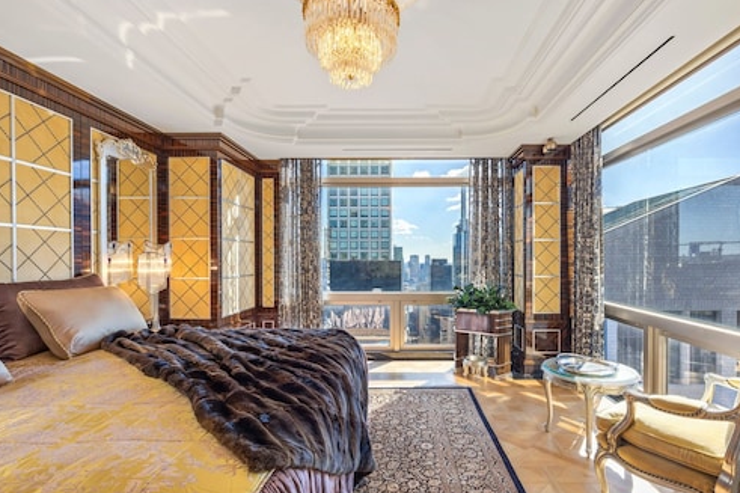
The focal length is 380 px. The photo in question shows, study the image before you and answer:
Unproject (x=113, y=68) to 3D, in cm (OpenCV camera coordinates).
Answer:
(-181, -126, 298)

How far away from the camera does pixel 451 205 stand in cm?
540

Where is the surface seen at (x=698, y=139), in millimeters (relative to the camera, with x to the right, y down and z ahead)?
(2454, -794, 2686)

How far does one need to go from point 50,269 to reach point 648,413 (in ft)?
13.5

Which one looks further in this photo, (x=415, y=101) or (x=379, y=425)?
(x=415, y=101)

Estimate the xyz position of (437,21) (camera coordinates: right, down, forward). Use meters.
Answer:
(0.45, -1.45, 2.51)

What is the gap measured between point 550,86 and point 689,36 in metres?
1.02

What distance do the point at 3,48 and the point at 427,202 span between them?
423 cm

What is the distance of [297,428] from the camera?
4.53 ft

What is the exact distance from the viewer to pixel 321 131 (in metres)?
4.44

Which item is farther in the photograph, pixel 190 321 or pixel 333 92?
pixel 190 321

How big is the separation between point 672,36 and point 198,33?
9.99 ft

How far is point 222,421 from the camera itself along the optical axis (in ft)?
4.38

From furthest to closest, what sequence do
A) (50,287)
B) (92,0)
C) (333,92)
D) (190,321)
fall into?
(190,321)
(333,92)
(50,287)
(92,0)

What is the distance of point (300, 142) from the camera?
4.56 m

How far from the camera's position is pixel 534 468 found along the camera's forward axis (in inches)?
94.8

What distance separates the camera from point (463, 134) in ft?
14.0

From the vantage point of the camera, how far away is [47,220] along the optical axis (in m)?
3.06

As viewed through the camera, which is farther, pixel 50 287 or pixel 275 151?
pixel 275 151

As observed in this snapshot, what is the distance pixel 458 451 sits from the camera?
2.66m

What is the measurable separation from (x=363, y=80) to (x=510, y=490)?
2.57 metres

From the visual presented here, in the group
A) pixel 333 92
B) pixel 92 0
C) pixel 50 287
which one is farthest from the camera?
pixel 333 92

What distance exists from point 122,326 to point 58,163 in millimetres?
1425
